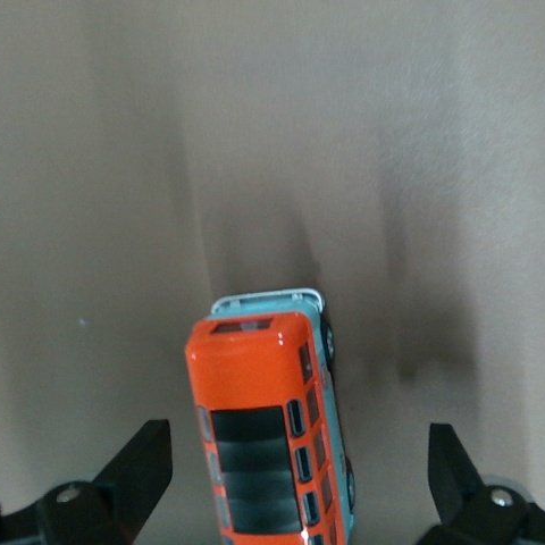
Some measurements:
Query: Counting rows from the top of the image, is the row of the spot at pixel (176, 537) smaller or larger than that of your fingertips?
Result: Larger
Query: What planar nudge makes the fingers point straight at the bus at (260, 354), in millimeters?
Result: Left by 14 millimeters; up by 35 millimeters
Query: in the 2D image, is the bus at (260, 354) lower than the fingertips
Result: No
